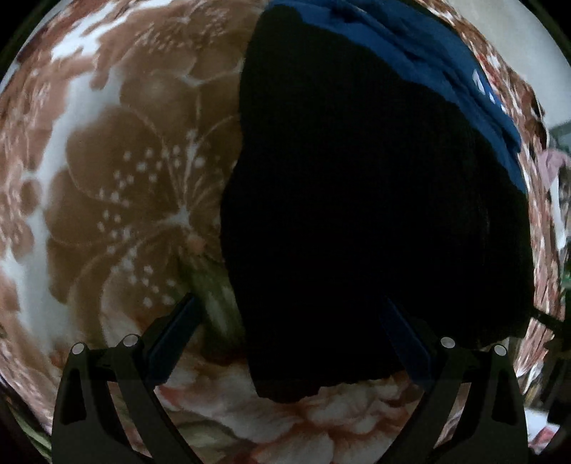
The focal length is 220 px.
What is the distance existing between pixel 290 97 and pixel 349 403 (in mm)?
201

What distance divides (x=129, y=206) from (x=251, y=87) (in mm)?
102

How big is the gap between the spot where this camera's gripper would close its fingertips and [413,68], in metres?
0.271

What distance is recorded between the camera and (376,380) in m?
0.119

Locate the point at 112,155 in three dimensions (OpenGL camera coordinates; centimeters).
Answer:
(-10.7, 4.9, -9.4)

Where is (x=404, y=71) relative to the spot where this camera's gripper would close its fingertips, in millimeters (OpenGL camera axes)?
(123, 210, -30)

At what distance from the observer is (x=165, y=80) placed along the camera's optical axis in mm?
107

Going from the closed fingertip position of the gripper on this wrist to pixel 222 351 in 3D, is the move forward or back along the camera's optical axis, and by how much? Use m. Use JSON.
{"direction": "back", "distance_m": 0.027}

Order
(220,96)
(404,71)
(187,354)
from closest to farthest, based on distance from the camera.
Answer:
(187,354) < (220,96) < (404,71)

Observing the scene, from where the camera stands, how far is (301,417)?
0.352ft

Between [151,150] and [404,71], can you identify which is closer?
[151,150]

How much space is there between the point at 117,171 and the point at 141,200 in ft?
0.089

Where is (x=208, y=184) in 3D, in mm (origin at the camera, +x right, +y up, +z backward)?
(-43, 28, -110)

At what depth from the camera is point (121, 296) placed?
88 mm

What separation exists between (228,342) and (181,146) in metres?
0.112

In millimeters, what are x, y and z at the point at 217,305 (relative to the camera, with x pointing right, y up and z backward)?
(-37, -36, -106)

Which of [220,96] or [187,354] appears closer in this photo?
[187,354]

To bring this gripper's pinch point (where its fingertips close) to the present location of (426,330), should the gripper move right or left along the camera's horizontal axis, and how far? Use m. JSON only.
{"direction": "right", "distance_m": 0.056}

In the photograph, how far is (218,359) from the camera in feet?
0.332

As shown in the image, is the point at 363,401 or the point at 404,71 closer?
the point at 363,401

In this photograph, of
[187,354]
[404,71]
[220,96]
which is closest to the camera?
[187,354]

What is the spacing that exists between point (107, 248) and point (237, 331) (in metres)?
0.086

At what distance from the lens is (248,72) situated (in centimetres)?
11.5

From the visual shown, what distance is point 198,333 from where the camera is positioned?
0.101 metres

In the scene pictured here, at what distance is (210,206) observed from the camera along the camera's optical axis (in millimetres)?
110

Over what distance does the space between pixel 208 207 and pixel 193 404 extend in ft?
0.369

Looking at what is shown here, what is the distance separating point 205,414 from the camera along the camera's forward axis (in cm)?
8.8
